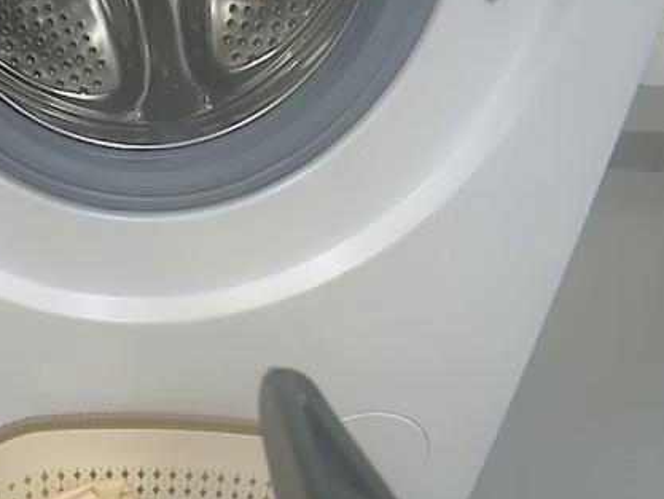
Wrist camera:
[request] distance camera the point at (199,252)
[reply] 0.518 metres
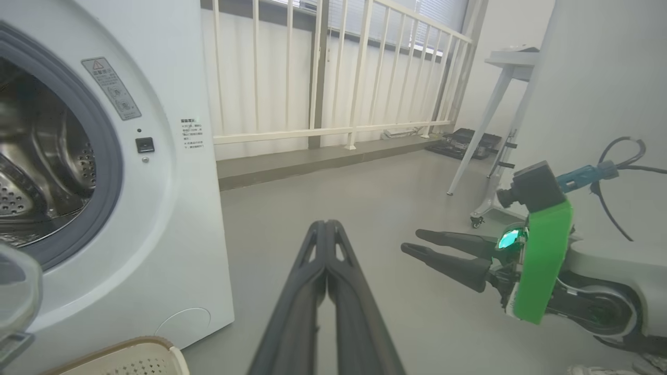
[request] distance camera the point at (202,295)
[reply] 0.504 metres
